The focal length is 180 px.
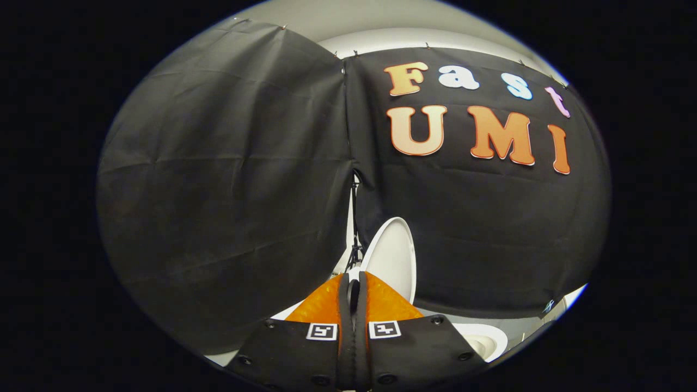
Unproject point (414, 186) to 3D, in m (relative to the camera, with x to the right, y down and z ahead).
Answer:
(0.350, -0.081, 0.975)

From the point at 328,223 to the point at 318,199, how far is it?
0.629ft

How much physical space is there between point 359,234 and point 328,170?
0.63m

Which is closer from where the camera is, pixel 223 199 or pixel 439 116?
pixel 223 199

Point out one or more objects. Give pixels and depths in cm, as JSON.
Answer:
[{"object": "black cloth wall", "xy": [228, 191], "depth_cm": 54.7}]

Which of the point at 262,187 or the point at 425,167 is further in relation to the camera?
the point at 425,167

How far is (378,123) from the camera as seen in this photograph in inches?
40.42

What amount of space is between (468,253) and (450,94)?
104.3 centimetres

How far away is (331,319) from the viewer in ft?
0.25

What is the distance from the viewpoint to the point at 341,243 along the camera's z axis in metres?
1.16

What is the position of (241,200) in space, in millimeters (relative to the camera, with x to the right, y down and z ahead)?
(-450, 9, 596)

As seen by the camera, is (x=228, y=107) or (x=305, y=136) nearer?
(x=228, y=107)

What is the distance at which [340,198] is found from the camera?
1.09 meters

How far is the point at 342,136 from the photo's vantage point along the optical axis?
3.418 feet

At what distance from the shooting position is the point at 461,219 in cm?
82.3

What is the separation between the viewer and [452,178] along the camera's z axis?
82.3 centimetres

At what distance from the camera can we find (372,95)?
972mm

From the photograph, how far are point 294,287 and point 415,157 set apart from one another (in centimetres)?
109.5
